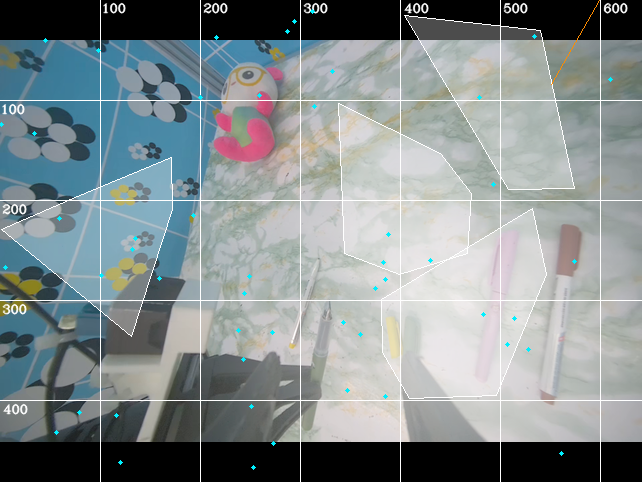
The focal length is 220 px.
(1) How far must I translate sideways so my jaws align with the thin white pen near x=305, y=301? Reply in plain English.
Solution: The off-center distance of the thin white pen near x=305, y=301 from the gripper centerline is 4.7 centimetres left.
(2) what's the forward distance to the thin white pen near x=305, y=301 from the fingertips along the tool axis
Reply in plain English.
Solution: The along-axis distance from the fingertips to the thin white pen near x=305, y=301 works out to 19.5 centimetres.
